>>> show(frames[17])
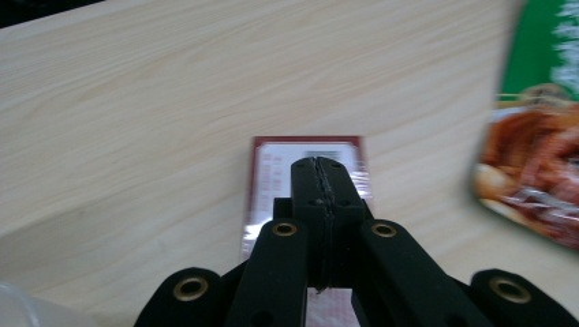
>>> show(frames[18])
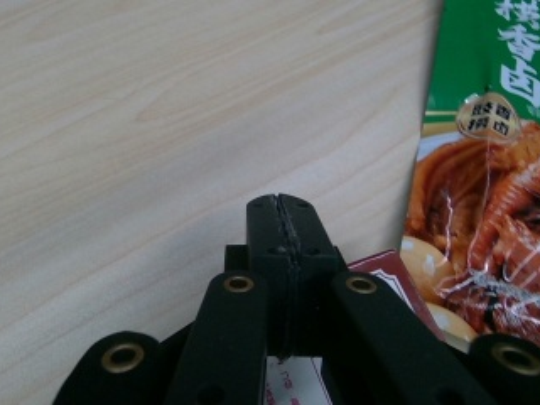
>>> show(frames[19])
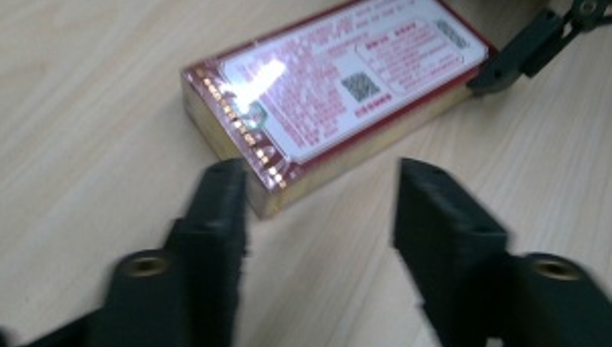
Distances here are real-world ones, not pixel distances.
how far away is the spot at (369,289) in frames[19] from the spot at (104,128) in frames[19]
I get 0.115 m.
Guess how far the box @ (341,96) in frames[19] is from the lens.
About 0.159 m from the camera.
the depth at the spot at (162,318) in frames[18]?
Somewhere near 0.117 m.
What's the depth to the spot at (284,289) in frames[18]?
Close to 0.077 m.
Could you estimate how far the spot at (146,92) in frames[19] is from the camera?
The spot at (146,92) in frames[19] sits about 0.175 m away.
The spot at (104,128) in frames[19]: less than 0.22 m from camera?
Yep.
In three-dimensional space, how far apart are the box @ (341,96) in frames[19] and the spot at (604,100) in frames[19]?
It comes to 0.143 m.
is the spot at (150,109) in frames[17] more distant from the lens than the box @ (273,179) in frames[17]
Yep.
